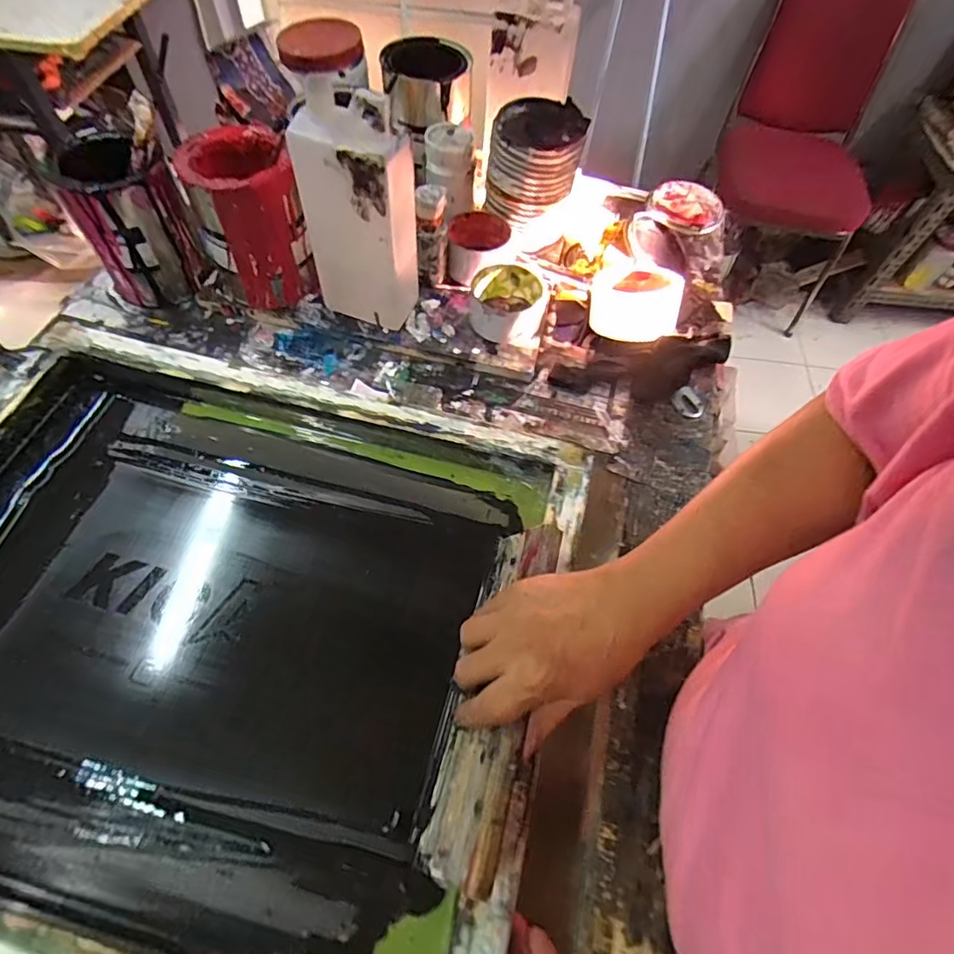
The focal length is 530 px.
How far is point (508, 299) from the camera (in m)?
0.567
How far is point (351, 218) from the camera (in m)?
0.490
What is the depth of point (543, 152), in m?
0.574
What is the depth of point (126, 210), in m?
0.520
